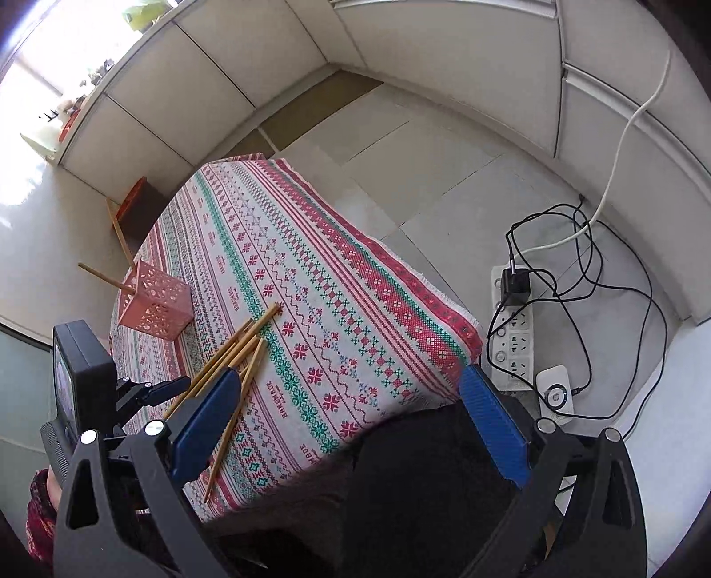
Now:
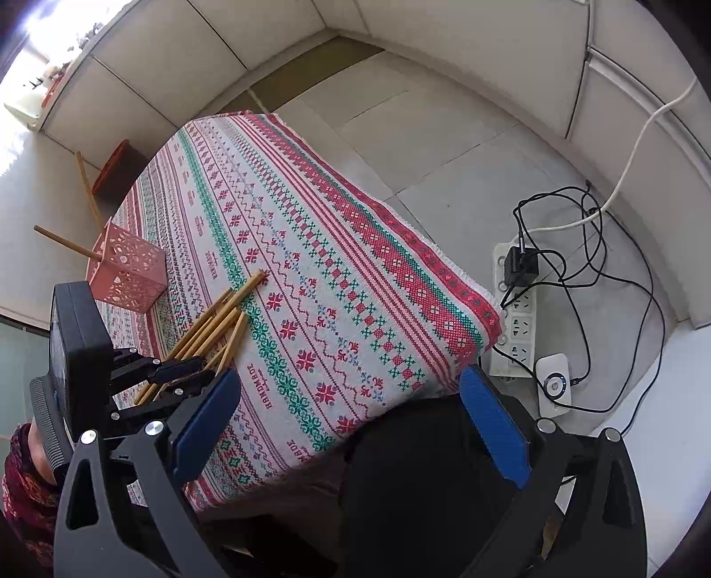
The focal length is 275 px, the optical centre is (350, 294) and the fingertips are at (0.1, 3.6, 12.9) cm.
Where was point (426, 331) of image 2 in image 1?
[411, 347]
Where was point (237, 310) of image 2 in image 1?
[257, 337]
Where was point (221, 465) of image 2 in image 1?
[242, 471]
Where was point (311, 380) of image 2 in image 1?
[319, 392]
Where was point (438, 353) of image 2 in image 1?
[422, 365]
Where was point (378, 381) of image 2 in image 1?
[373, 390]
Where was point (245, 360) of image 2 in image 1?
[265, 378]
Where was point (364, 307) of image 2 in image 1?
[360, 330]
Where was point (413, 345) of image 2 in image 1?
[401, 359]
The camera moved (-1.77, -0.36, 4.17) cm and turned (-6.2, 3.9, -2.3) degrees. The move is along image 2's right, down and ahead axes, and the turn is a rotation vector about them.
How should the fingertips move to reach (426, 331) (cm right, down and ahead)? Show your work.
Same point in image 1: (411, 347)
Lens distortion: small
With the camera's turn undone = (411, 347) rotated by (6.2, -3.9, 2.3) degrees = (389, 318)
Disparity in x = 389 − 426 = -37 px
Pixels from centre = 389 − 350 = 39 px
Depth = (focal length × move right − pixels from centre × move ahead) / disparity = (275 × (-1.77) − 39 × 4.17) / (-37) = (-486.75 − 162.63) / (-37) = -649.38 / (-37) = 17.6 cm
Right of the camera = (x − centre x) × depth / focal length = (426 − 350) × 17.6 / 275 = 4.9 cm
Down from the camera = (y − centre y) × depth / focal length = (331 − 294) × 17.6 / 275 = 2.4 cm
From the fingertips = (right, down, depth) − fingertips = (4.9, 2.4, 17.6) − (0.1, 3.6, 12.9) = (4.8, -1.2, 4.7) cm
Would closing now pinch that exact spot? no
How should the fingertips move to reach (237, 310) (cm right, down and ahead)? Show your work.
Same point in image 1: (257, 337)
Lens distortion: small
With the camera's turn undone = (257, 337) rotated by (6.2, -3.9, 2.3) degrees = (236, 303)
Disparity in y = 303 − 310 = -7 px, too small to triangulate
Estimated depth ≈ 23.2 cm
Right of the camera ≈ -10.2 cm
Down from the camera ≈ 1.5 cm
From the fingertips = (right, down, depth) − fingertips = (-10.2, 1.5, 23.2) − (0.1, 3.6, 12.9) = (-10.3, -2.1, 10.3) cm
Would closing now pinch that exact spot? no
